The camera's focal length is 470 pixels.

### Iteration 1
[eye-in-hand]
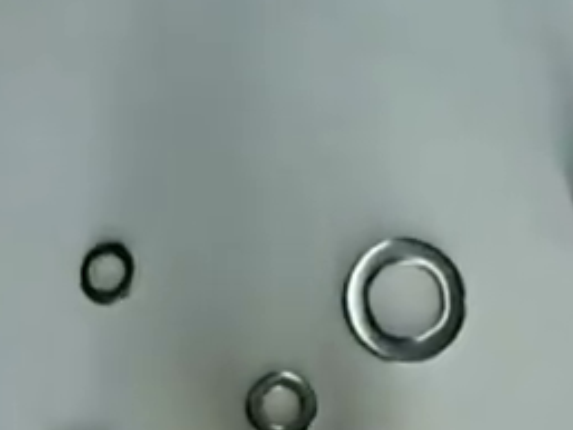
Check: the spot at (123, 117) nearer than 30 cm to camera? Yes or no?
Yes
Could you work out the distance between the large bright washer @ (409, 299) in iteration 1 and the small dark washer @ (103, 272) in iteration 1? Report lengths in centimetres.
8.9

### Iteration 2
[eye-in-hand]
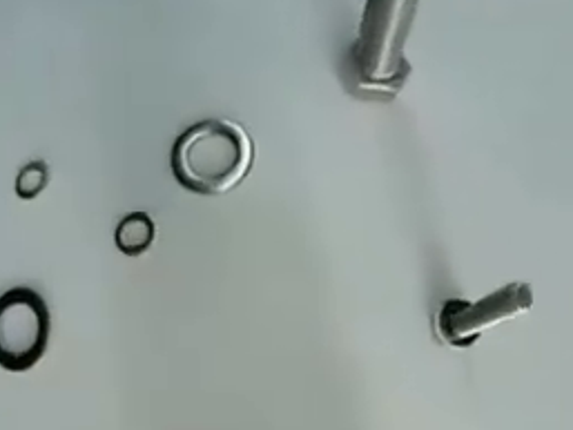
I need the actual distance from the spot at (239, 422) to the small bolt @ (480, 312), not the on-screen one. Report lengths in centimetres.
9.4
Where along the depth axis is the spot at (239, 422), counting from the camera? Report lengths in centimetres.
16.0
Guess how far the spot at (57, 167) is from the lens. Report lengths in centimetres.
20.0

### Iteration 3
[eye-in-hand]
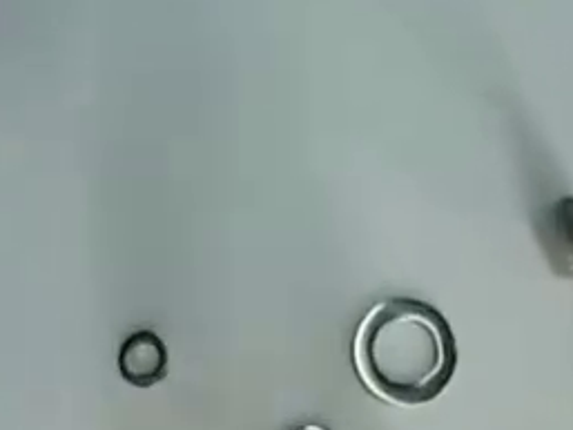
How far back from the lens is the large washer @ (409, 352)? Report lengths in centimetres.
14.4

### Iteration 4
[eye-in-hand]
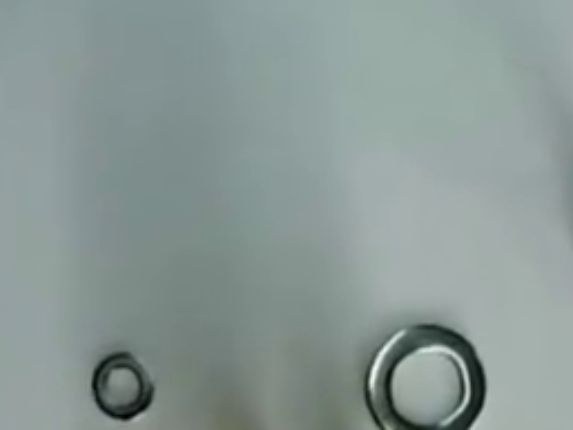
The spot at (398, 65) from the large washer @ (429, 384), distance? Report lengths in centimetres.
10.8
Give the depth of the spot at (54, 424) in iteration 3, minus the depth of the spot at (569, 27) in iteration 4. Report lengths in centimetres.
-3.8

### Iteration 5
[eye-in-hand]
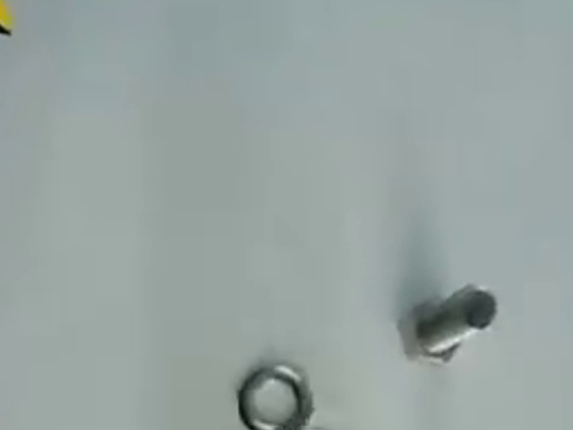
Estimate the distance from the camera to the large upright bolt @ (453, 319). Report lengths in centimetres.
16.8
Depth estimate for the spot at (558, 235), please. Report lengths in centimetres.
24.3
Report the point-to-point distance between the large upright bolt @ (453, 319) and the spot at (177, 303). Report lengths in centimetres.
13.3
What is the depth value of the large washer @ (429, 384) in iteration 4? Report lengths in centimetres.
12.0

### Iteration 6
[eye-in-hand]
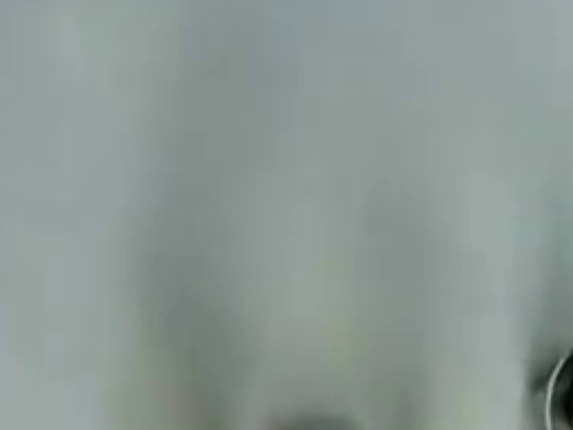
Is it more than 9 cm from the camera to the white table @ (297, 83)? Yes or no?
Yes
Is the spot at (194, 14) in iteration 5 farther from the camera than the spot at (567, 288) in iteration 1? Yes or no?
Yes
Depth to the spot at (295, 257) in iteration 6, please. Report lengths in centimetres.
13.3
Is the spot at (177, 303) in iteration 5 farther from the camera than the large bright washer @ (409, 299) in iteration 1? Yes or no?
Yes
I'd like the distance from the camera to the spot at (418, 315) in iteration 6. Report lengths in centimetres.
12.6
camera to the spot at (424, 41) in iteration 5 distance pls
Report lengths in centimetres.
29.9
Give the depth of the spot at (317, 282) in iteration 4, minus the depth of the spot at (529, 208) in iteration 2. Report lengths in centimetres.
-5.8
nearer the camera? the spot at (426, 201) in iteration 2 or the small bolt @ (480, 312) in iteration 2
small bolt @ (480, 312) in iteration 2
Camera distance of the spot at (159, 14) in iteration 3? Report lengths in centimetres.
22.3
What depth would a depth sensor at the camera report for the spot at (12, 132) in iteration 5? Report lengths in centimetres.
27.6
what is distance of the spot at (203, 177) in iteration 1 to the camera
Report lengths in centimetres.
14.1
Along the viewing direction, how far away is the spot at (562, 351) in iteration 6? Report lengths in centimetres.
12.0
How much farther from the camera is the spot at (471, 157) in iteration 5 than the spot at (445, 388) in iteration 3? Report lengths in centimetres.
12.4
